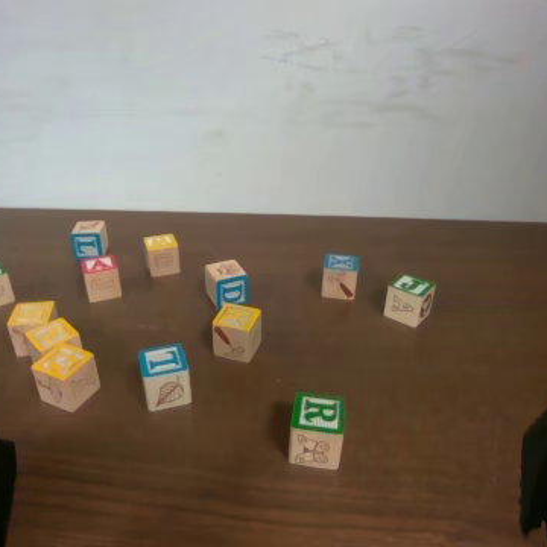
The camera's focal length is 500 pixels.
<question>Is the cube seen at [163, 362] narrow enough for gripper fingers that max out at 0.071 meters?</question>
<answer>Yes</answer>
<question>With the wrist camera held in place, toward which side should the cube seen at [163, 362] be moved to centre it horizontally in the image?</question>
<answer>Right</answer>
